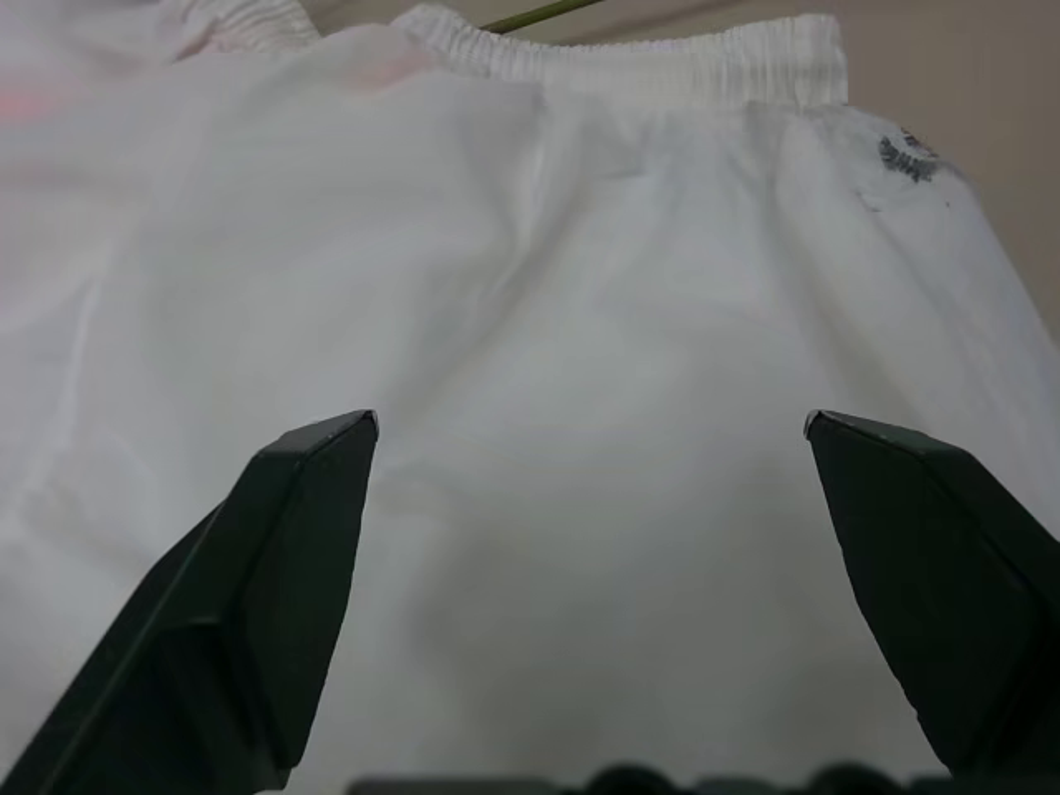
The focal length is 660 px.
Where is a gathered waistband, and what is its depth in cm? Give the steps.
Pixel: (789, 62)
Edge pixels: (440, 52), (846, 62)
Apparent size = sqrt((846 - 440)^2 + (62 - 52)^2) = 406 px
Physical size: about 12.7 cm
Distance = focal length * physical size / apparent size = 660 * 12.7 / 406 = 20.6 cm
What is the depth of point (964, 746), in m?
0.07
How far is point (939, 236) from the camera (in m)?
0.16
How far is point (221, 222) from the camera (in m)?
0.17
